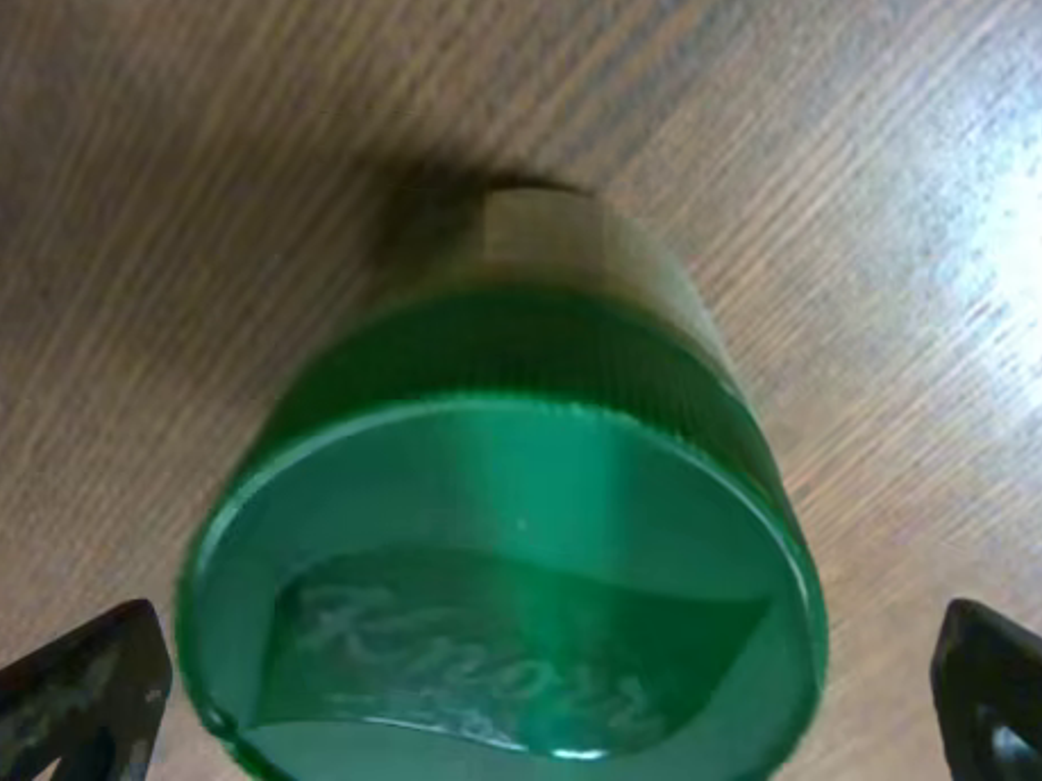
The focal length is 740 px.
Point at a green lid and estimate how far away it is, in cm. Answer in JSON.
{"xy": [502, 598], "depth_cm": 7.1}
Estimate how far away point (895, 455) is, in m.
0.16
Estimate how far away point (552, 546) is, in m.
0.07
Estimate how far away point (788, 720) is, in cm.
7.7
